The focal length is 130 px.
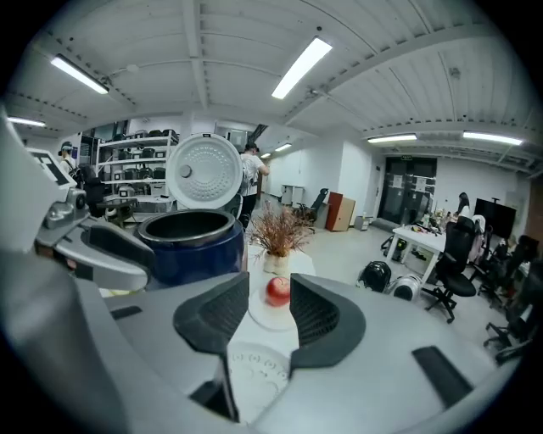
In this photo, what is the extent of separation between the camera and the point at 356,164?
2.995 metres

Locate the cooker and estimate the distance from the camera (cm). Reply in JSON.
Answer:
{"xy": [191, 242], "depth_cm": 19.1}

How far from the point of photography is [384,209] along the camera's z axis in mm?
3711

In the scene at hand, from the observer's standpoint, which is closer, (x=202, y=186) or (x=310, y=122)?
(x=202, y=186)

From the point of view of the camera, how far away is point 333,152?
3.003 meters

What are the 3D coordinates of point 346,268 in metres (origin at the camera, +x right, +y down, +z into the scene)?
(1.069, 0.817, 1.581)

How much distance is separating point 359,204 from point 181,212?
4.228 metres

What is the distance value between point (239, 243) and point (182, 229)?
20.6 centimetres

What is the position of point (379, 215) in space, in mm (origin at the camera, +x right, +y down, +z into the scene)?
(3988, 169, 3889)

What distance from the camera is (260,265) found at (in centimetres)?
48.0

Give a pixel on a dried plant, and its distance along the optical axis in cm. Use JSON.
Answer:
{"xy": [277, 231], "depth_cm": 37.5}

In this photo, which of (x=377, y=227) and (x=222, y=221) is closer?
(x=222, y=221)

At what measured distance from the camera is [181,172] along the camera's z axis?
362 millimetres

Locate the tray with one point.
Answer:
[256,373]

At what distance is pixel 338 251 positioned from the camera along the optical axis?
6.809 ft

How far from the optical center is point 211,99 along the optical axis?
2.138 m

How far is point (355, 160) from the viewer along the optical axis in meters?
2.946

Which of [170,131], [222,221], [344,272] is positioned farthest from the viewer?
[170,131]

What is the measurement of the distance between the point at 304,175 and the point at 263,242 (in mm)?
4134

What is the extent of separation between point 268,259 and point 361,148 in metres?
4.026
